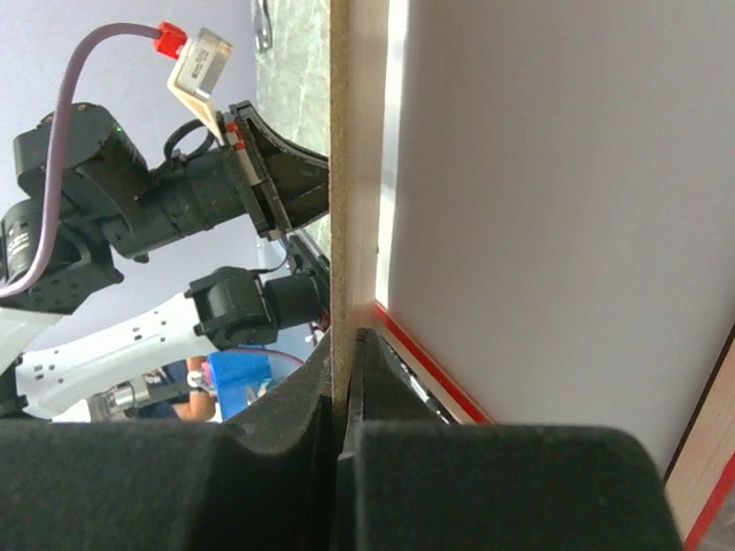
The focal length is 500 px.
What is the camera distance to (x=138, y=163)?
349 mm

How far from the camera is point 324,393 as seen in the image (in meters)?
0.093

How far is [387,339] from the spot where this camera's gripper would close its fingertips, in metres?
0.314

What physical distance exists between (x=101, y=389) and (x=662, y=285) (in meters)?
0.536

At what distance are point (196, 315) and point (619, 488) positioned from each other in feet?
1.796

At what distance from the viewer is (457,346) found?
37.8 cm

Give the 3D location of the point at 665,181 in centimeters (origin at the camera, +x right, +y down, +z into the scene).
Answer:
(12.3, -3.9, 20.4)

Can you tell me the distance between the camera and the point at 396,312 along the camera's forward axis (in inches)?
18.18

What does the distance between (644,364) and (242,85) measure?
0.671 meters

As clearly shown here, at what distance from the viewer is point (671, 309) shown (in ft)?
0.703

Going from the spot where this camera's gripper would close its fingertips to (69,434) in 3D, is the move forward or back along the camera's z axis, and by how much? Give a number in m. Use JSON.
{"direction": "back", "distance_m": 0.116}

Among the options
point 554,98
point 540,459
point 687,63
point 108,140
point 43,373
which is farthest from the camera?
point 43,373

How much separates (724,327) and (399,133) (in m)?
0.258

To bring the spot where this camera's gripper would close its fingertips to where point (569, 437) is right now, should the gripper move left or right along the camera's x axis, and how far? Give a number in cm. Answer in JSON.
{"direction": "right", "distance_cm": 1.8}

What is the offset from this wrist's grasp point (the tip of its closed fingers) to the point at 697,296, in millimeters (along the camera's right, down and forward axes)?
(140, -9, 53)

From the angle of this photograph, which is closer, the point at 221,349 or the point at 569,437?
the point at 569,437

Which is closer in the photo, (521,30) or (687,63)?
(687,63)

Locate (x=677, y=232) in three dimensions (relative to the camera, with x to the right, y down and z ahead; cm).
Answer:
(12.9, -1.8, 20.4)

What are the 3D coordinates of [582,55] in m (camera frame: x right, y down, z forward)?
(0.099, -0.101, 0.226)

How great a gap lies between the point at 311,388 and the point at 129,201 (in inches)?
12.30

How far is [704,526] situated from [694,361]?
0.078 meters

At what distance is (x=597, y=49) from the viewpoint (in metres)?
0.218

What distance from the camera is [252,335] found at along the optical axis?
554 millimetres

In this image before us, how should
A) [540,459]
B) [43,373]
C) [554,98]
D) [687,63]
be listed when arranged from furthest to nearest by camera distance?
[43,373]
[554,98]
[687,63]
[540,459]

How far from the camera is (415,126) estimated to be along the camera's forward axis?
0.362 m

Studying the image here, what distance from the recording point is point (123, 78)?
2.175ft
